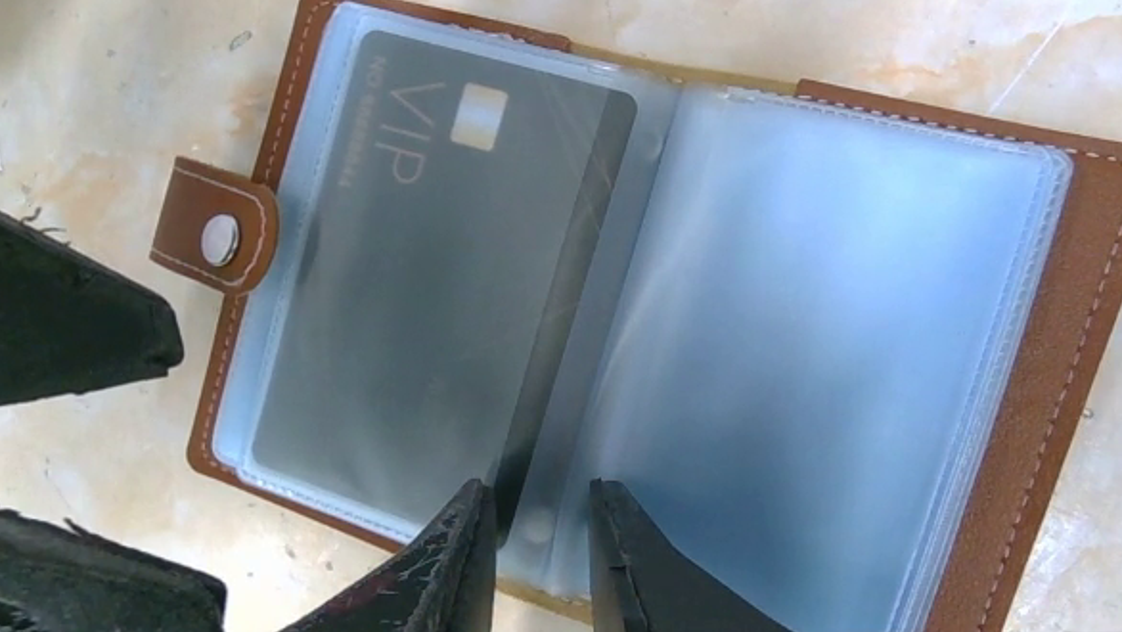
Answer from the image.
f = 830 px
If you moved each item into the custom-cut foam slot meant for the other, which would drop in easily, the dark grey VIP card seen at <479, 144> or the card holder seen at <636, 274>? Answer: The dark grey VIP card
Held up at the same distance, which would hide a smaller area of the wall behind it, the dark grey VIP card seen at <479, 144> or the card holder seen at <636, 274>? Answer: The dark grey VIP card
